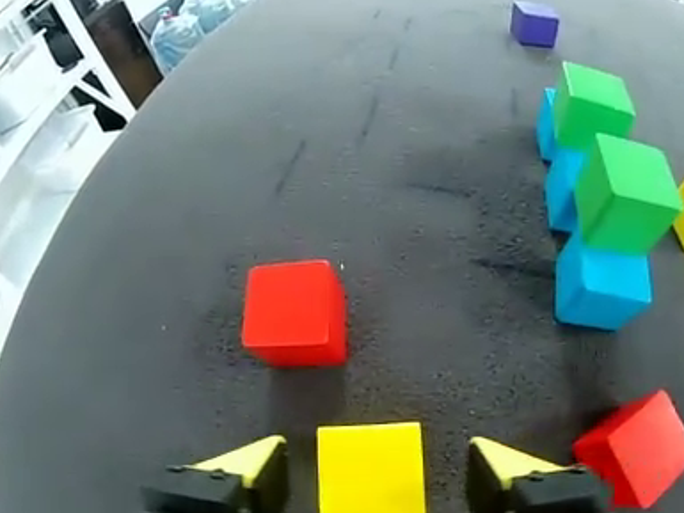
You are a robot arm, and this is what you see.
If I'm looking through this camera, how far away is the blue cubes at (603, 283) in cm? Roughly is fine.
Roughly 11 cm

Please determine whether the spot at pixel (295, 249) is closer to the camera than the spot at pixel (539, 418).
No

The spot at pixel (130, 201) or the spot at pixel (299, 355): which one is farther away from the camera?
The spot at pixel (130, 201)

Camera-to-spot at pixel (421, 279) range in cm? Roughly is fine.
Roughly 15 cm

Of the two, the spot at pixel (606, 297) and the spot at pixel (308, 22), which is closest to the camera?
The spot at pixel (606, 297)

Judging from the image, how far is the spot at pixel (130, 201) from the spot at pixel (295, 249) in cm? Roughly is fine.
Roughly 13 cm

